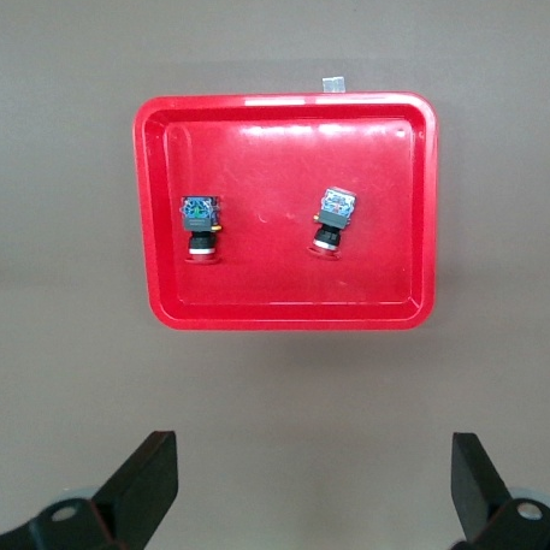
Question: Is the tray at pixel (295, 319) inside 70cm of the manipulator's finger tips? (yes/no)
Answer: Yes.

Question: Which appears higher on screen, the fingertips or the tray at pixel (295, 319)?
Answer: The tray at pixel (295, 319).

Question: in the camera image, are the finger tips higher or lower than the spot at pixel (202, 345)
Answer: Lower.

